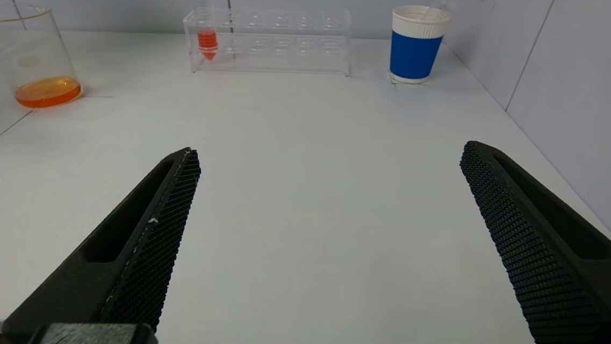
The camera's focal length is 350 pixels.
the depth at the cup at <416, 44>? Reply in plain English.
That's 46 cm.
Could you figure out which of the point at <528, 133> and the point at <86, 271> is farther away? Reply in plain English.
The point at <528, 133> is deeper.
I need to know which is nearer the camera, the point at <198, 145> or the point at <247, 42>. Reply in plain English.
Should be the point at <198, 145>.
